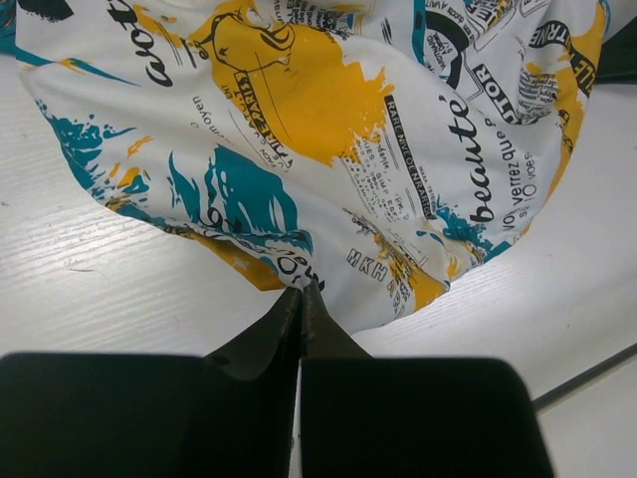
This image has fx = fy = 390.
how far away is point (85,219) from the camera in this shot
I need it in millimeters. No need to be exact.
246 mm
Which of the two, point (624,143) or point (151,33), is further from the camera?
Point (624,143)
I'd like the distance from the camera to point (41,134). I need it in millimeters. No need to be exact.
236 mm
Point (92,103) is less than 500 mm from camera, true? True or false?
True
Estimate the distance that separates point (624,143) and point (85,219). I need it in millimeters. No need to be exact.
475 mm
